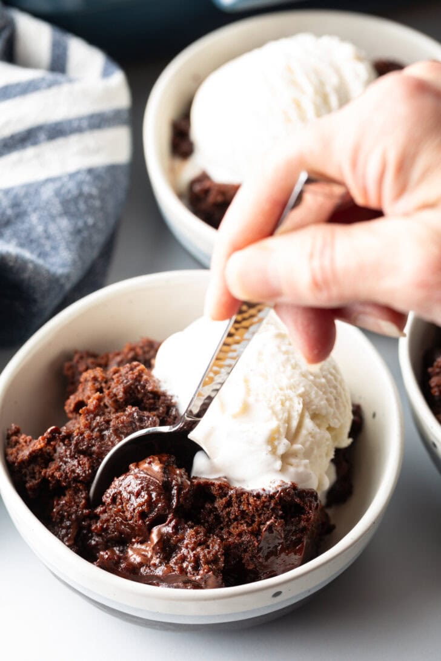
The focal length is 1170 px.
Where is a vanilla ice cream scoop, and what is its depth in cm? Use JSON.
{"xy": [260, 408], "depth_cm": 38.1}
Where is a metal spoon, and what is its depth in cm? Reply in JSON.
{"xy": [200, 396], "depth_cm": 37.1}
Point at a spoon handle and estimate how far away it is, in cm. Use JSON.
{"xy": [234, 337], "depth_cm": 35.2}
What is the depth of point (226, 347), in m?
0.355
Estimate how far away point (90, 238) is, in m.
0.468
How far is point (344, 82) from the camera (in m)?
0.525
